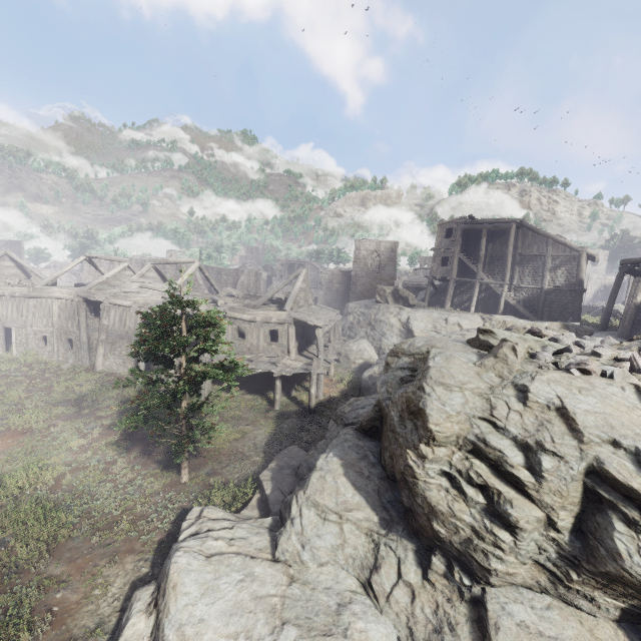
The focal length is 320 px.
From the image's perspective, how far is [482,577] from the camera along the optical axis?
20.2ft

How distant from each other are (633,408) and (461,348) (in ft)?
13.2

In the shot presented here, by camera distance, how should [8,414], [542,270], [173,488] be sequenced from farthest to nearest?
[542,270] > [8,414] > [173,488]

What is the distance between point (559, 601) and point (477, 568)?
1.46 m

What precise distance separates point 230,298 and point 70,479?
18508 millimetres

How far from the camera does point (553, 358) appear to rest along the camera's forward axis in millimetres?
8750

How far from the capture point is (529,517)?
584 cm

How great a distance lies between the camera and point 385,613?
6645mm

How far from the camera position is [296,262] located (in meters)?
72.6

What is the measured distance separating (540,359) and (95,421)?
67.2ft

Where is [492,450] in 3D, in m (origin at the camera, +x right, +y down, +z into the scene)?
(3.46, 2.61, 6.45)

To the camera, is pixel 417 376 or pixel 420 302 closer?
pixel 417 376

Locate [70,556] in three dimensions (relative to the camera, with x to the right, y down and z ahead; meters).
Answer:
(-7.29, 6.88, 9.34)

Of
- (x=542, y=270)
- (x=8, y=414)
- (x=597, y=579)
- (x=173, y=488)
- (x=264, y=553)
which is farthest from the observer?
(x=542, y=270)

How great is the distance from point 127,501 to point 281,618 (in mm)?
7917

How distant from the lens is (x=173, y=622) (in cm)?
642

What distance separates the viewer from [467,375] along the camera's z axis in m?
7.70

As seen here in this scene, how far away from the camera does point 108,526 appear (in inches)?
412

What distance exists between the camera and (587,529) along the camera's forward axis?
5.70m

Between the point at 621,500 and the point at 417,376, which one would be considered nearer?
the point at 621,500

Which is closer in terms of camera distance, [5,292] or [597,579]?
[597,579]

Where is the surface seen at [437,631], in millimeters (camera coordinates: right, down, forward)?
(2246, 5985, 6168)

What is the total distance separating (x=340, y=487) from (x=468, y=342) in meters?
5.96
